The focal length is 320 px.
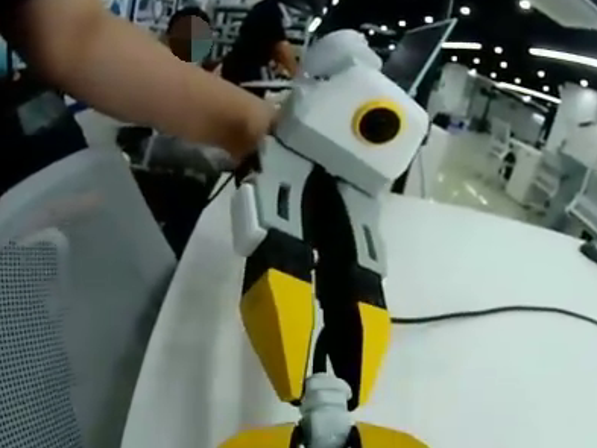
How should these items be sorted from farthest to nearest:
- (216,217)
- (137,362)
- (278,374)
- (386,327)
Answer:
(216,217), (137,362), (386,327), (278,374)

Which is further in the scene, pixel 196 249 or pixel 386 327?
pixel 196 249

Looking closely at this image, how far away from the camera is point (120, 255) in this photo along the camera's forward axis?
27.8 cm

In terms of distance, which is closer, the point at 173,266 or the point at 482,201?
the point at 173,266

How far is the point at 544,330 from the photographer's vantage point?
1.082 ft

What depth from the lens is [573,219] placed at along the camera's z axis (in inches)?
86.31

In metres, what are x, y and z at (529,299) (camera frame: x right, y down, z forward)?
(0.352, 0.104, 0.389)

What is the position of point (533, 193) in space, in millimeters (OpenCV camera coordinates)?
(2753, -463, 3063)

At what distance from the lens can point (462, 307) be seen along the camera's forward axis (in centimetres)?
35.4

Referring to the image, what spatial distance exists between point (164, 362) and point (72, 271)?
4.31 inches

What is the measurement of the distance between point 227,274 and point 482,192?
3713 millimetres

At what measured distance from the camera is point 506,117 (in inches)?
168.75

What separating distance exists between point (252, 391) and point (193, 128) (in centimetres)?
23.0

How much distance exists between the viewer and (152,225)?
34.5 centimetres

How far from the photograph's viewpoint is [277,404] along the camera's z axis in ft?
0.712

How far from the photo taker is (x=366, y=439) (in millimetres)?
80

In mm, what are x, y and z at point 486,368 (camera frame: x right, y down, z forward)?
(196, 144, 267)

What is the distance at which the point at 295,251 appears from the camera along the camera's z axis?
13.6 cm

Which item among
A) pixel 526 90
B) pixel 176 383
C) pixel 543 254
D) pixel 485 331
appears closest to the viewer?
pixel 176 383

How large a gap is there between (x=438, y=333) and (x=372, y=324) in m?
0.222

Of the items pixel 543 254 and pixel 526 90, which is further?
pixel 526 90

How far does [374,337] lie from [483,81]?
593.4cm

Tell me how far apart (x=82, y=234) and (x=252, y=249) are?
0.634 ft
